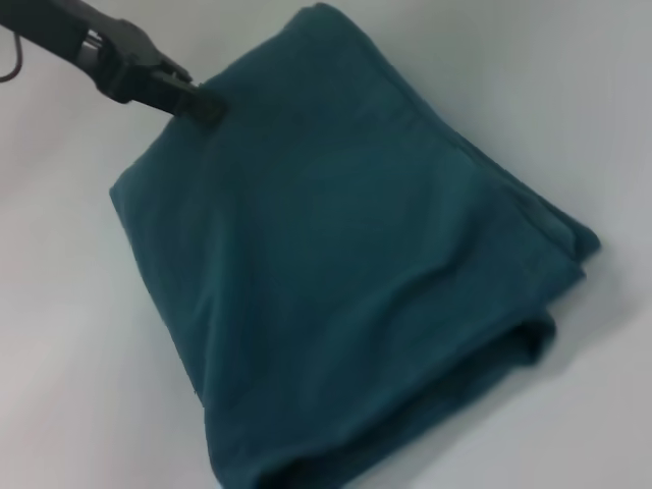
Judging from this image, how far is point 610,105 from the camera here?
1.248 feet

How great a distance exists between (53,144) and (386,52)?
0.295 meters

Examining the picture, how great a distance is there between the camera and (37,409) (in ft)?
1.340

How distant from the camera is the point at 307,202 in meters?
0.383

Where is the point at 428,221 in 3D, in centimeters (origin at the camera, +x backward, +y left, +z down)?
(-34.8, -5.4, -1.4)

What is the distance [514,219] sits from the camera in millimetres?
329

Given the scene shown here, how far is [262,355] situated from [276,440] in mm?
47

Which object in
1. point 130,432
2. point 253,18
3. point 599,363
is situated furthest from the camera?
point 253,18

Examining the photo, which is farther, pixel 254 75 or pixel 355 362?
pixel 254 75

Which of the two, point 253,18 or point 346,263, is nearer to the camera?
point 346,263

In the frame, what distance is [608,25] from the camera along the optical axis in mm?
410

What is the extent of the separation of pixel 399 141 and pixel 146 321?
0.672 ft

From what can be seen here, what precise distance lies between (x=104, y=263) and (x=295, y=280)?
170mm

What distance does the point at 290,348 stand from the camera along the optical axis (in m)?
0.343

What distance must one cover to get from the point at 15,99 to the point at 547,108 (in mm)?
474

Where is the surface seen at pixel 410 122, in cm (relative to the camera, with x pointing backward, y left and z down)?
(-38.7, -4.9, -7.7)

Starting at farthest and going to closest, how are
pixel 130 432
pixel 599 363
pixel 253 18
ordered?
pixel 253 18, pixel 130 432, pixel 599 363

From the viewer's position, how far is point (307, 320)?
0.346m

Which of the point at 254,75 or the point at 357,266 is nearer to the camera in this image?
the point at 357,266

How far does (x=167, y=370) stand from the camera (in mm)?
392

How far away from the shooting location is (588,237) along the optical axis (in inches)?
13.09

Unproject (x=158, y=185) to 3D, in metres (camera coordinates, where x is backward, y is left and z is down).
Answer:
(-0.425, 0.119, -0.041)

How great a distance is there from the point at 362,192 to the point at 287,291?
0.076 metres
